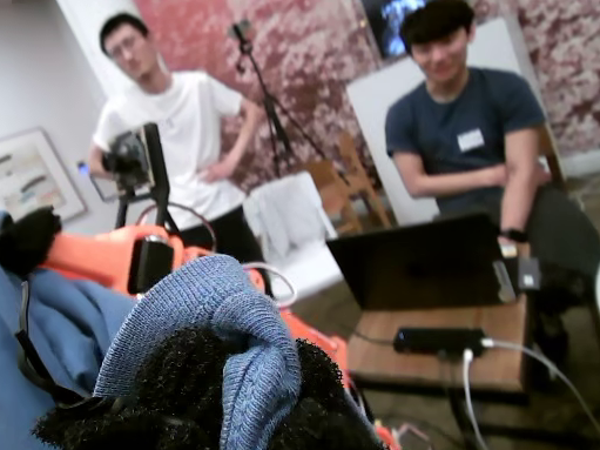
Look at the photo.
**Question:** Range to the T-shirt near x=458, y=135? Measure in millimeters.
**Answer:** 1149 mm.

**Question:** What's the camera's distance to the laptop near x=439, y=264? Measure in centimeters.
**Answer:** 76.3 cm.

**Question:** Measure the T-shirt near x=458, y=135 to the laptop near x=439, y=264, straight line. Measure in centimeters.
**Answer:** 55.4 cm.

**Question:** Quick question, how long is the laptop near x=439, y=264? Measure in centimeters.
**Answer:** 29.7 cm.

